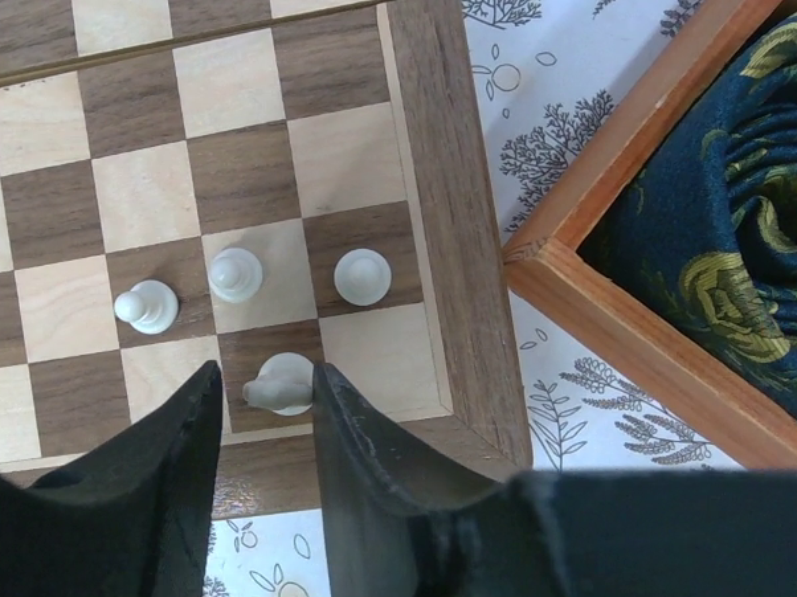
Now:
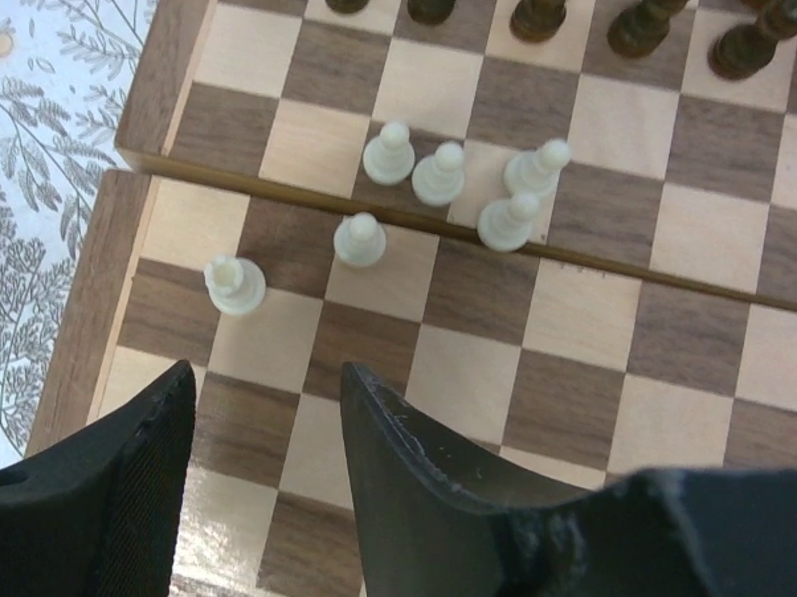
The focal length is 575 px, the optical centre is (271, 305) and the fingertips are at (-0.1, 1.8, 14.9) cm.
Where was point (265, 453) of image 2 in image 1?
out of view
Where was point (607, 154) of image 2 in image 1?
out of view
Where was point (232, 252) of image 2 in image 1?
out of view
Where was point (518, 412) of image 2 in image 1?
[17, 234]
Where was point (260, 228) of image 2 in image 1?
out of view
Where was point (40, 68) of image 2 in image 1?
out of view
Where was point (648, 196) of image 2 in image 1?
out of view
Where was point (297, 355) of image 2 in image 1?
out of view
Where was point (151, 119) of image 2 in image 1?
out of view
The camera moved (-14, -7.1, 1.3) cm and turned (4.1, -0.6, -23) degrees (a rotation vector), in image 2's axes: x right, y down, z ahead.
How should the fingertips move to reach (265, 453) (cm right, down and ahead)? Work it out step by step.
In image 1: out of view, so can't triangulate
Depth by eye ≈ 17.6 cm
Right of the camera = (x − centre x) × depth / focal length = (265 − 271) × 17.6 / 575 = -0.2 cm
Down from the camera = (y − centre y) × depth / focal length = (453 − 305) × 17.6 / 575 = 4.5 cm
From the fingertips = (right, down, depth) − fingertips = (-0.2, 4.5, 17.6) − (-0.1, 1.8, 14.9) = (-0.1, 2.7, 2.7) cm
Is that point where the fingertips would close? no
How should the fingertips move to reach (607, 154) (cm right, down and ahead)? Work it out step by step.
In image 1: out of view, so can't triangulate
Depth by eye ≈ 17.7 cm
Right of the camera ≈ 10.5 cm
Down from the camera ≈ -4.7 cm
From the fingertips = (right, down, depth) − fingertips = (10.5, -4.7, 17.7) − (-0.1, 1.8, 14.9) = (10.6, -6.5, 2.8) cm
Is that point where the fingertips would close? no
